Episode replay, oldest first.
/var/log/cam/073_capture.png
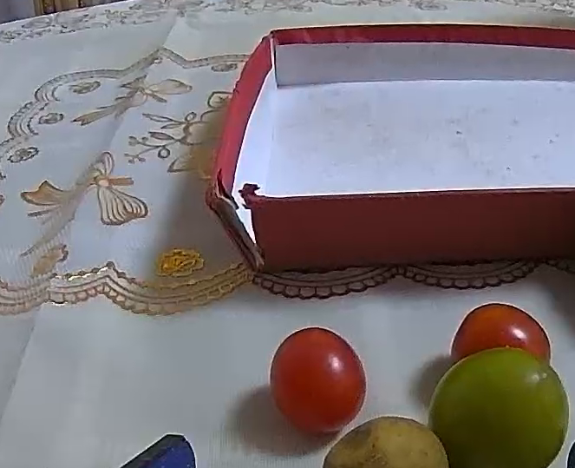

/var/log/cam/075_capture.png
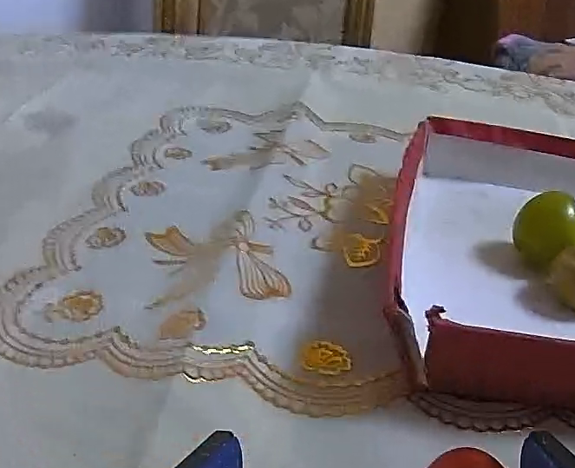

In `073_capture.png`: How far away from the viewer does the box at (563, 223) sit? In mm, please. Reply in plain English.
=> Measured from the camera, the box at (563, 223) is 204 millimeters away.
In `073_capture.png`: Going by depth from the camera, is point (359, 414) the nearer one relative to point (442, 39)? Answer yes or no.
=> yes
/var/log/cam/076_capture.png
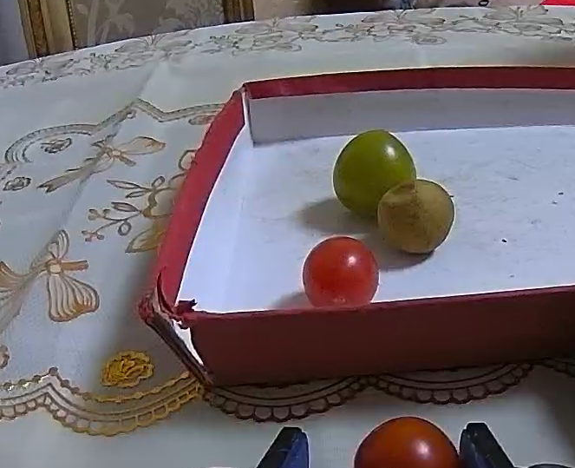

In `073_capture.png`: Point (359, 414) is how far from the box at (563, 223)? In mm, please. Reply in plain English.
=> The real-world distance between the box at (563, 223) and point (359, 414) is approximately 96 millimeters.
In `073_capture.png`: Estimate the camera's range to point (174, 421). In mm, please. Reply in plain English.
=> Looking through the camera, point (174, 421) is about 172 millimeters away.
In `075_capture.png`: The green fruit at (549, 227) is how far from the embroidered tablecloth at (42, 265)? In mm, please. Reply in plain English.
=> The vector from the embroidered tablecloth at (42, 265) to the green fruit at (549, 227) has a length of 217 millimeters.
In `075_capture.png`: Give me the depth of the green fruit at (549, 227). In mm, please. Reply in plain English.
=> Looking through the camera, the green fruit at (549, 227) is about 264 millimeters away.
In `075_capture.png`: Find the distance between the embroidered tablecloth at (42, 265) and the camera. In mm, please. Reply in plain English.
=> The photo places the embroidered tablecloth at (42, 265) at a depth of 263 millimeters.
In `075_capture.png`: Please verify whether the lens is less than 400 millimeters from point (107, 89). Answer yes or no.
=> no
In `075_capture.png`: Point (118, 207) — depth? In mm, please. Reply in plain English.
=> Point (118, 207) appears at a camera distance of 312 millimeters.
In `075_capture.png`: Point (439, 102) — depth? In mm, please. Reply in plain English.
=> Along the camera's viewing axis, point (439, 102) is 505 millimeters out.
